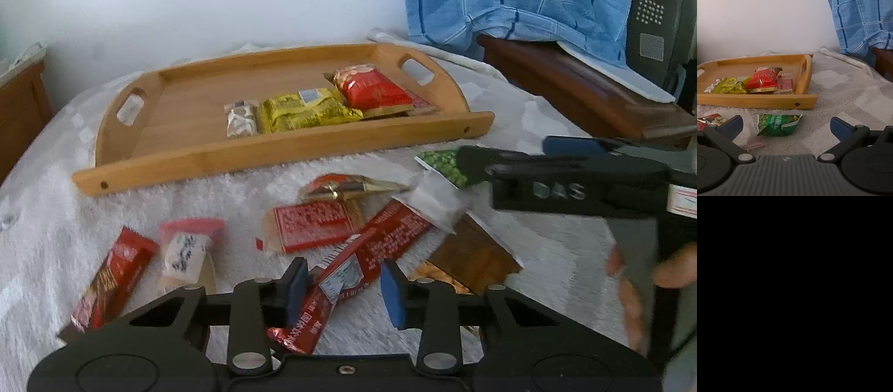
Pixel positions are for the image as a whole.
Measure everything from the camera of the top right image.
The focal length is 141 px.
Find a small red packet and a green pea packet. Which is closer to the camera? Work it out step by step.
Small red packet: pixel (785, 85), depth ≈ 27.5 cm
Green pea packet: pixel (778, 124), depth ≈ 17.6 cm
Depths: 17.6 < 27.5
Answer: green pea packet
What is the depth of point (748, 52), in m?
0.724
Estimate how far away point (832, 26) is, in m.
0.612
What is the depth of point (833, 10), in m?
0.532
